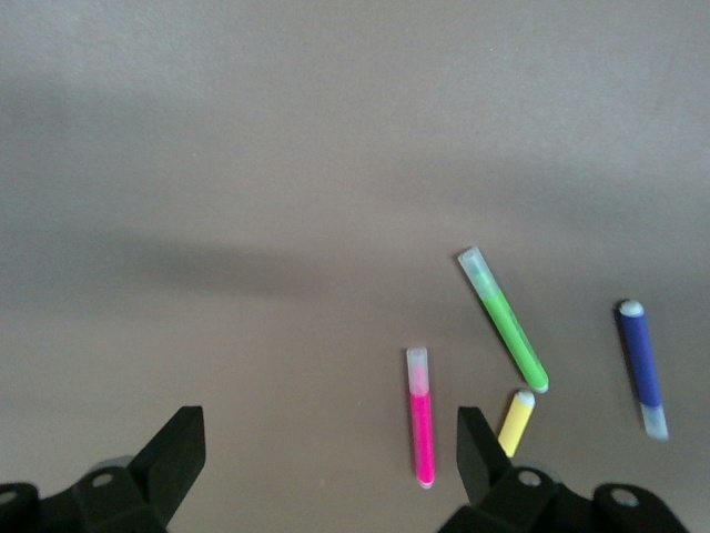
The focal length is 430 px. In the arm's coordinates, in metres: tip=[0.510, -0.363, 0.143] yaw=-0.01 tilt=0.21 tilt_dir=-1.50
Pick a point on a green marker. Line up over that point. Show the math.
Green marker: at (472, 261)
Spot straight below the gripper: (339, 294)
Gap right in the picture ≈ 0.092 m
Gap up in the picture ≈ 0.025 m
Picture right, in the arm's axes = (cos(yaw), sin(yaw)) = (cos(-0.01), sin(-0.01)) = (1.000, -0.010)
Picture up, in the arm's axes = (-sin(yaw), cos(yaw)) = (0.010, 1.000)
Move = gap right × picture right + gap up × picture up = 0.092 × (1.000, -0.010) + 0.025 × (0.010, 1.000) = (0.092, 0.024) m
New position = tip + move = (0.510, -0.363) + (0.092, 0.024) = (0.602, -0.339) m
Length of the move = √(0.092² + 0.024²) = 0.095 m
Lined up already (within 0.02 m)? 0.095 ≥ 0.02, so no
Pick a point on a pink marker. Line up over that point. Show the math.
Pink marker: at (419, 400)
Spot straight below the gripper: (339, 294)
Gap right in the picture ≈ 0.060 m
Gap up in the picture ≈ -0.089 m
Picture right, in the arm's axes = (cos(yaw), sin(yaw)) = (cos(-0.01), sin(-0.01)) = (1.000, -0.010)
Picture up, in the arm's axes = (-sin(yaw), cos(yaw)) = (0.010, 1.000)
Move = gap right × picture right + gap up × picture up = 0.060 × (1.000, -0.010) + (-0.089) × (0.010, 1.000) = (0.059, -0.090) m
New position = tip + move = (0.510, -0.363) + (0.059, -0.090) = (0.569, -0.453) m
Length of the move = √(0.059² + (-0.090)²) = 0.108 m
Lined up already (within 0.02 m)? 0.108 ≥ 0.02, so no
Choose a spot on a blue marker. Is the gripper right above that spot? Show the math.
Blue marker: at (635, 324)
Spot straight below the gripper: (339, 294)
Gap right in the picture ≈ 0.218 m
Gap up in the picture ≈ -0.028 m
Picture right, in the arm's axes = (cos(yaw), sin(yaw)) = (cos(-0.01), sin(-0.01)) = (1.000, -0.010)
Picture up, in the arm's axes = (-sin(yaw), cos(yaw)) = (0.010, 1.000)
Move = gap right × picture right + gap up × picture up = 0.218 × (1.000, -0.010) + (-0.028) × (0.010, 1.000) = (0.218, -0.030) m
New position = tip + move = (0.510, -0.363) + (0.218, -0.030) = (0.728, -0.393) m
Length of the move = √(0.218² + (-0.030)²) = 0.220 m
Lined up (within 0.02 m)? 0.220 ≥ 0.02, so no
